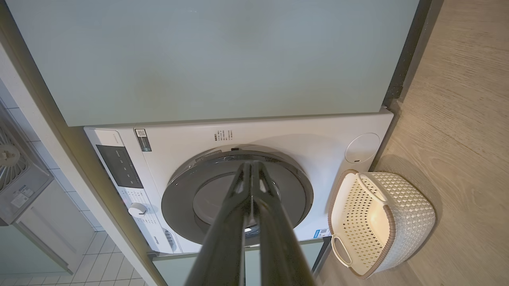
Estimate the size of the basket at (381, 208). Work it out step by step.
Physical size ≈ 31.7 cm
Edge pixels: (339, 260), (406, 180)
Size in pixels = √((406 − 339)² + (260 − 180)²) = 104 px
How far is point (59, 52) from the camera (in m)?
0.347
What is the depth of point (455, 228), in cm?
41.0
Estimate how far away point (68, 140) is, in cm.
46.0
